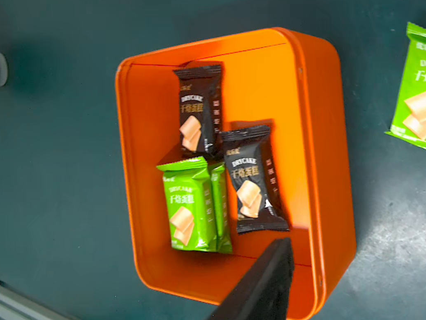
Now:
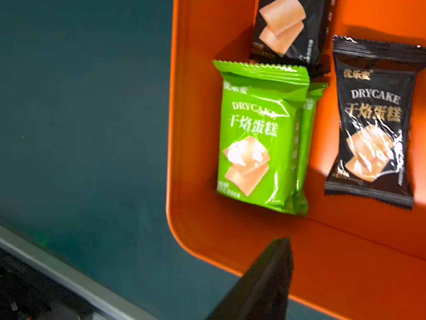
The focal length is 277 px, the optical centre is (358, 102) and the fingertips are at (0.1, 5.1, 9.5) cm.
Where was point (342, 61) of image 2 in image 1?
[226, 146]
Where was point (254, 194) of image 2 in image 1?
[190, 243]
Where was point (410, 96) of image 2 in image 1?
[262, 156]
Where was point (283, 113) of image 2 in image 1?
[195, 187]
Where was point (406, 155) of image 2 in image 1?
[273, 195]
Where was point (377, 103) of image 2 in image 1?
[246, 166]
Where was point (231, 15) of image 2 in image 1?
[165, 136]
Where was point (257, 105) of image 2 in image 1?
[181, 186]
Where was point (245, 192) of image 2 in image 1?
[185, 243]
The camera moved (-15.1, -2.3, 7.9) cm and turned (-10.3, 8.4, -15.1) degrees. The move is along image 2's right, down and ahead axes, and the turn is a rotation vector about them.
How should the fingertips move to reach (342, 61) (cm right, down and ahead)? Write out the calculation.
In image 1: (226, 146)
Lens distortion: small
With the camera's turn undone = (226, 146) rotated by (10.3, -8.4, 15.1) degrees = (172, 53)
Parallax in x = 172 - 342 = -170 px
Pixels from centre = 172 - 358 = -186 px
Depth = (focal length * move right - pixels from centre * move ahead) / parallax = (277 * (-15.1) - (-186) * 7.9) / (-170) = (-4182.7 - (-1469.4)) / (-170) = -2713.3 / (-170) = 16.0 cm
Right of the camera: about -0.9 cm
Down from the camera: about -2.2 cm
Offset = (right, down, depth) - fingertips = (-0.9, -2.2, 16.0) - (0.1, 5.1, 9.5) = (-1.0, -7.3, 6.5) cm
Between the fingers? no
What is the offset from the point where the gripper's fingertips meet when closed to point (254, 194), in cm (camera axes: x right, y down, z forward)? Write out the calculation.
In image 1: (190, 243)
Lens distortion: small
With the camera's turn undone = (190, 243) rotated by (10.3, -8.4, 15.1) degrees = (114, 143)
Parallax in x = 114 - 254 = -140 px
Pixels from centre = 114 - 358 = -244 px
Depth = (focal length * move right - pixels from centre * move ahead) / parallax = (277 * (-15.1) - (-244) * 7.9) / (-140) = (-4182.7 - (-1927.6)) / (-140) = -2255.1 / (-140) = 16.1 cm
Right of the camera: about -6.1 cm
Down from the camera: about 5.0 cm
Offset = (right, down, depth) - fingertips = (-6.1, 5.0, 16.1) - (0.1, 5.1, 9.5) = (-6.2, -0.1, 6.6) cm
Between the fingers? no
